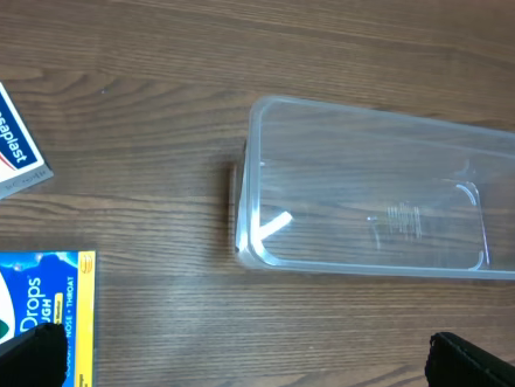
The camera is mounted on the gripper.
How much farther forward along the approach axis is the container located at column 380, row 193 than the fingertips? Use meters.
0.308 meters
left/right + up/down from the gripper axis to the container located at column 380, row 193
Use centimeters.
14.6 centimeters to the right; 9.1 centimeters down
